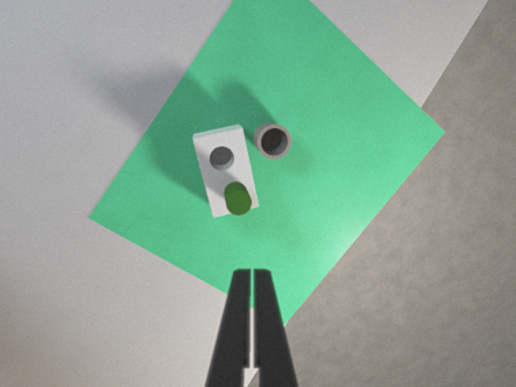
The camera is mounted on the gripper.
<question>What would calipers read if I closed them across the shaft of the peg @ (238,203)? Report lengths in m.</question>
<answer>0.026</answer>
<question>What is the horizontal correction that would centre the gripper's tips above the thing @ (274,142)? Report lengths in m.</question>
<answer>0.061</answer>
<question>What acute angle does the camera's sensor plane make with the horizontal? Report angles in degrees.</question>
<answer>19</answer>
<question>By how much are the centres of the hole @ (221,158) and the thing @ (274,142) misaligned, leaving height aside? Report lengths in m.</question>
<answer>0.060</answer>
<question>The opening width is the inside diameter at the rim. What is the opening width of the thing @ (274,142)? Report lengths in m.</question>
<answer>0.030</answer>
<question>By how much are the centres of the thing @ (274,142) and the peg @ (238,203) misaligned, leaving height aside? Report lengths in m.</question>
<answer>0.069</answer>
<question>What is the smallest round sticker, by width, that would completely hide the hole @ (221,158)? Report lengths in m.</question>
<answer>0.026</answer>
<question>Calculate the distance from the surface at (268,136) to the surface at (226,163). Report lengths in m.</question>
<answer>0.059</answer>
